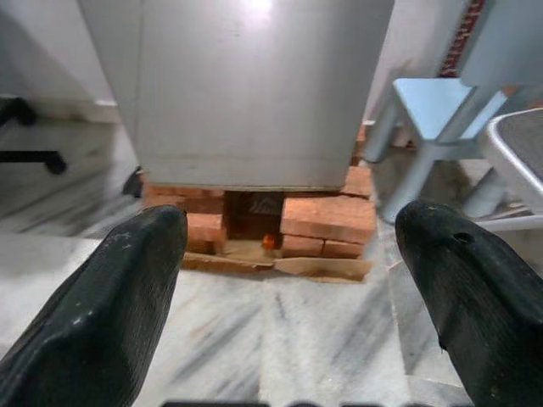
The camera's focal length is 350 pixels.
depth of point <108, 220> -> 97.6 cm
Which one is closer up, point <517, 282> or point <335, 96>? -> point <517, 282>
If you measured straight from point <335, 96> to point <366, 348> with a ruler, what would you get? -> 54.6 cm
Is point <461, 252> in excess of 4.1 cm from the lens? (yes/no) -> yes
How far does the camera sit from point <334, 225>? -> 76.0 cm
